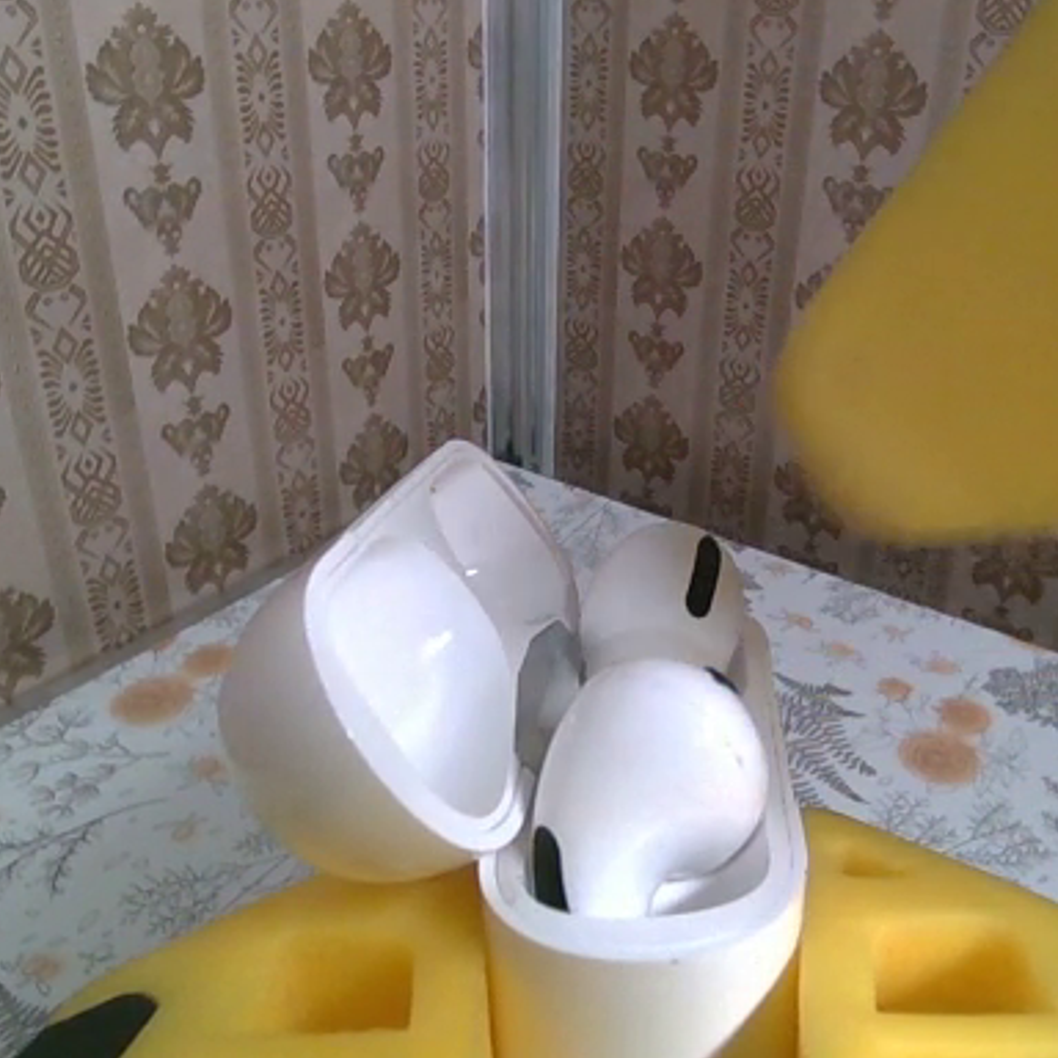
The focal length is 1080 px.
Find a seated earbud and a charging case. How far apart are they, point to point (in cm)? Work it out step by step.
Seated earbud: at (651, 783), depth ≈ 6.7 cm
Charging case: at (400, 679), depth ≈ 6.9 cm
Difference across the image ≈ 1.7 cm
Depth difference = 6.9 − 6.7 = 0.2 cm
Total distance = √(difference across the image² + depth difference²) = √(1.7² + 0.2²) = 1.7 cm
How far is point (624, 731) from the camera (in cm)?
6.9
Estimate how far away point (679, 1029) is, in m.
0.061
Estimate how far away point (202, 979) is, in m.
0.063
